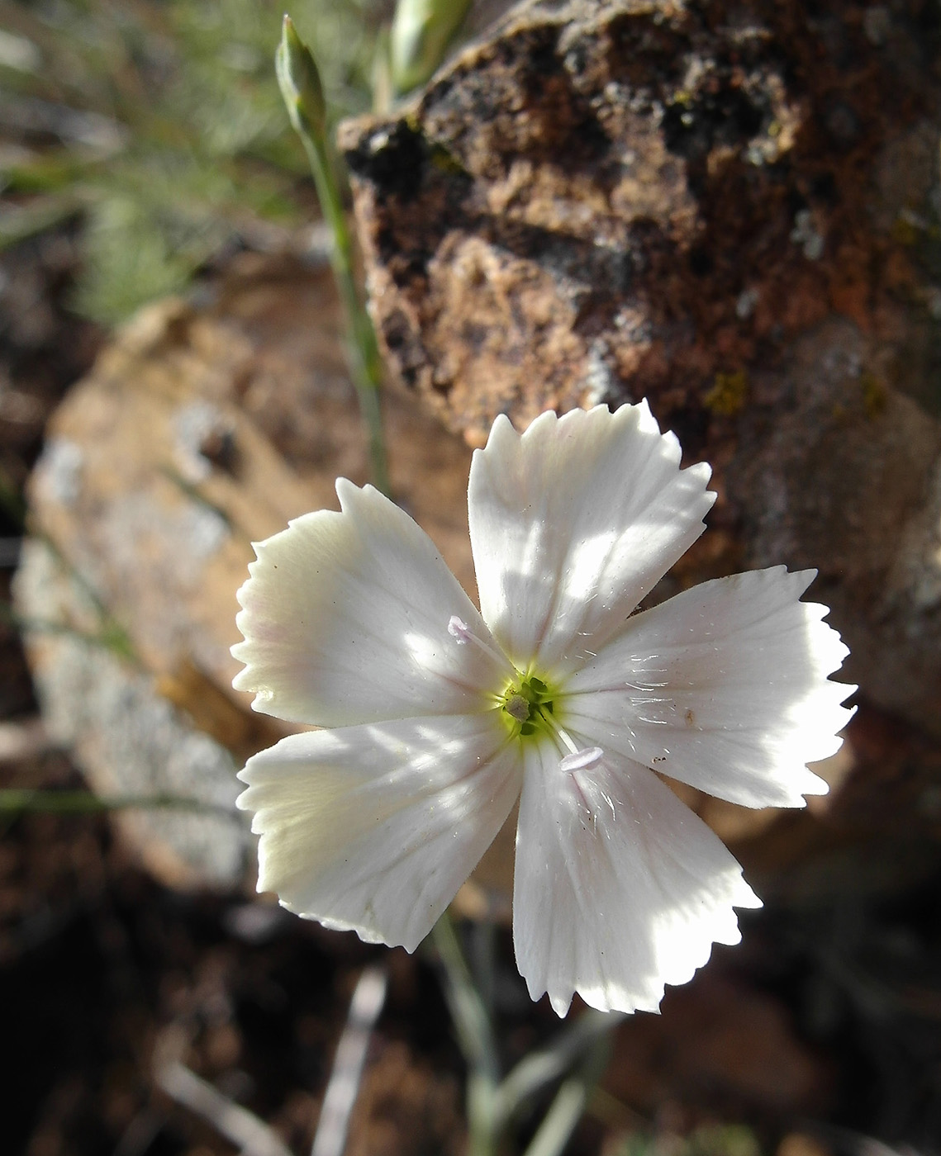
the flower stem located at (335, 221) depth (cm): 7.7
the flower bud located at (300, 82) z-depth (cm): 7.5
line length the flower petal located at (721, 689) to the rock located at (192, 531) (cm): 5.2
